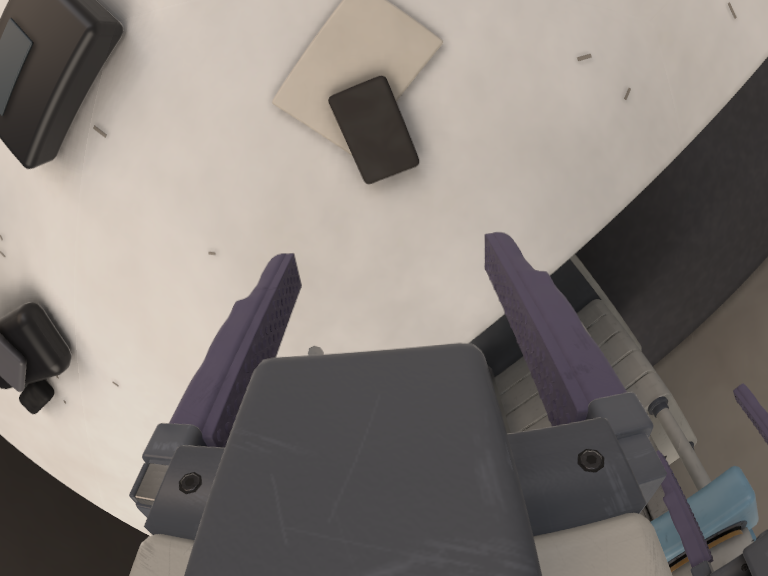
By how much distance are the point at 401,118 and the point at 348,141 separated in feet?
0.158

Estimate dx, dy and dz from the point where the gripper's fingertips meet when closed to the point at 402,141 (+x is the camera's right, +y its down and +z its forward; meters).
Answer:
(0.013, -0.110, 0.145)

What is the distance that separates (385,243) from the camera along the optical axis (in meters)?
0.381

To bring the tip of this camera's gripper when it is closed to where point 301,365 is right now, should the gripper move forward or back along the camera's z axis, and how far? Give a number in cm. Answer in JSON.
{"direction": "back", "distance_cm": 11.9}

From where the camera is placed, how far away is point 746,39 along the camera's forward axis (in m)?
0.242

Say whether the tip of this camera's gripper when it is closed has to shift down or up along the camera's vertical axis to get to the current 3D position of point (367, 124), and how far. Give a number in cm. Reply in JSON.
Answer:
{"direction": "up", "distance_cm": 12.2}

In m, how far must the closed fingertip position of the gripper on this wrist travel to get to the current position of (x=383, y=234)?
0.212

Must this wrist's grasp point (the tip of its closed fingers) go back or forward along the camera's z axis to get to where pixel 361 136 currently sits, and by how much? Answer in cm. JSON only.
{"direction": "forward", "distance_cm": 14.2}

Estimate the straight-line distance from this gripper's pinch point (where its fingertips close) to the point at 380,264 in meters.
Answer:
0.224

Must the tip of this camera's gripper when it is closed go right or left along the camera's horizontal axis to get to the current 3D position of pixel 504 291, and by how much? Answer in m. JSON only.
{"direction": "right", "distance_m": 0.040}

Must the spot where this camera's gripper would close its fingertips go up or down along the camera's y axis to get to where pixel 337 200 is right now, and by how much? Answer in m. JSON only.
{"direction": "up", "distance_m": 0.069}

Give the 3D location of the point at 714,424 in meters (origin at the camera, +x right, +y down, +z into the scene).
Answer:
(1.239, 0.512, 1.049)

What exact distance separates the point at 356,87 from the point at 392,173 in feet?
0.262

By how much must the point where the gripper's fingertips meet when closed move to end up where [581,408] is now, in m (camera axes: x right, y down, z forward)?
(0.040, 0.038, -0.093)

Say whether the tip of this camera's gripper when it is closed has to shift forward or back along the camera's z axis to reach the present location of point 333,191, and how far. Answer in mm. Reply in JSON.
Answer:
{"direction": "forward", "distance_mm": 187}

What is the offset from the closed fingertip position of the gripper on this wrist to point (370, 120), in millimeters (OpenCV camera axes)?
(-14, -125, 136)

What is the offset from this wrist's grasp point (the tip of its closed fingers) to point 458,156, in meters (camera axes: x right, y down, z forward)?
(0.064, -0.106, 0.169)

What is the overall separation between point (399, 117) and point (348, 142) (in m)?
0.047

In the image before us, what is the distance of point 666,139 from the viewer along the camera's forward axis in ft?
1.033

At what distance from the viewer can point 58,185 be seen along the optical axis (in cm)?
34.1
